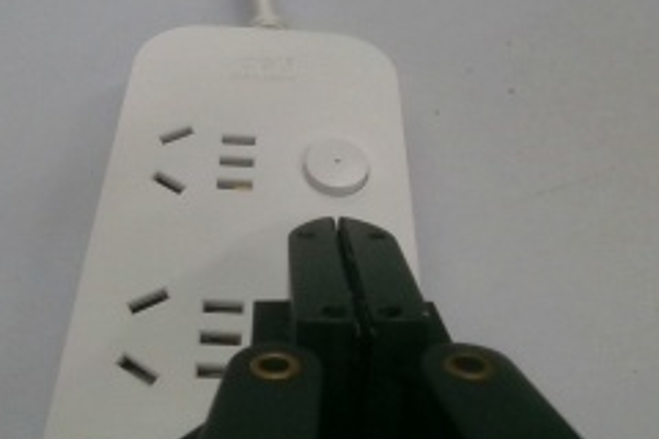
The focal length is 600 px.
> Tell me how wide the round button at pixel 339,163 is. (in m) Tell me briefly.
Close to 0.015 metres.
